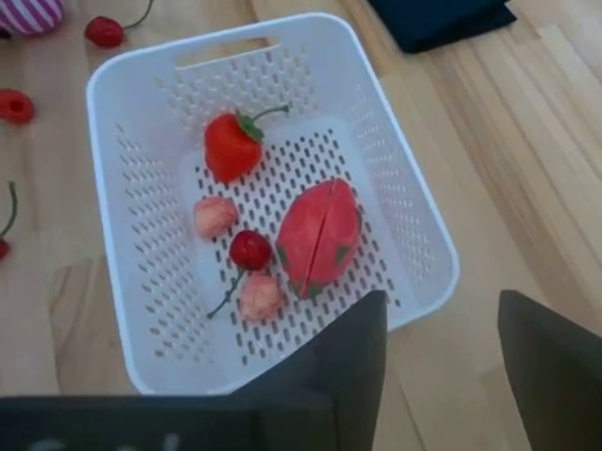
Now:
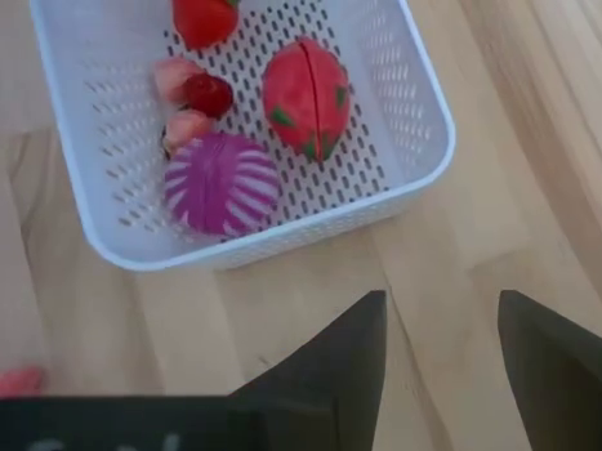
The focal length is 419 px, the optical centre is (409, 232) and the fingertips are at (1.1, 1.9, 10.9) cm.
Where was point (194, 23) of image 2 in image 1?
[223, 162]
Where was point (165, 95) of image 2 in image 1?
[201, 231]
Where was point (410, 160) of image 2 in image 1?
[420, 276]
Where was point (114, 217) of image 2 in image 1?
[152, 349]
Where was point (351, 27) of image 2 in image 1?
[360, 155]
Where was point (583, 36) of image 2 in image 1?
[566, 149]
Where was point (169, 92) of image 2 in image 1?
[206, 229]
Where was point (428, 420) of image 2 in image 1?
out of view
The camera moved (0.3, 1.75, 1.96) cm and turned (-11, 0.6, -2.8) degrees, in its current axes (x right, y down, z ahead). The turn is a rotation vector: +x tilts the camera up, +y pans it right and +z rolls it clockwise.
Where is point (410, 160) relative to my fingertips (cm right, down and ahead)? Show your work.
Same point in image 1: (420, 276)
Lens distortion: small
With the camera's turn undone = (420, 276) rotated by (11, -0.6, 2.8) degrees = (415, 196)
Disparity in y = 196 - 160 = 36 px
Pixels from centre = 196 - 232 = -36 px
Depth = (focal length * move down - pixels from centre * move ahead) / disparity = (419 * 1.75 - (-36) * 1.96) / 36 = (733.25 - (-70.56)) / 36 = 803.81 / 36 = 22.3 cm
Right of the camera = (x - centre x) * depth / focal length = (410 - 409) * 22.3 / 419 = 0.1 cm
Down from the camera = (y - centre y) * depth / focal length = (160 - 232) * 22.3 / 419 = -3.8 cm
Offset = (right, down, depth) - fingertips = (0.1, -3.8, 22.3) - (1.1, 1.9, 10.9) = (-1.0, -5.7, 11.4) cm
Between the fingers? no
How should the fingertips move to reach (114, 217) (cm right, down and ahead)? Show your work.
Same point in image 1: (152, 349)
Lens distortion: small
With the camera's turn undone = (152, 349) rotated by (11, -0.6, 2.8) degrees = (151, 254)
Disparity in x = 151 - 114 = 37 px
Pixels from centre = 151 - 409 = -258 px
Depth = (focal length * move right - pixels from centre * move ahead) / disparity = (419 * 0.3 - (-258) * 1.96) / 37 = (125.7 - (-505.68)) / 37 = 631.38 / 37 = 17.1 cm
Right of the camera: about -12.2 cm
Down from the camera: about -0.6 cm
Offset = (right, down, depth) - fingertips = (-12.2, -0.6, 17.1) - (1.1, 1.9, 10.9) = (-13.3, -2.5, 6.2) cm
Between the fingers? no
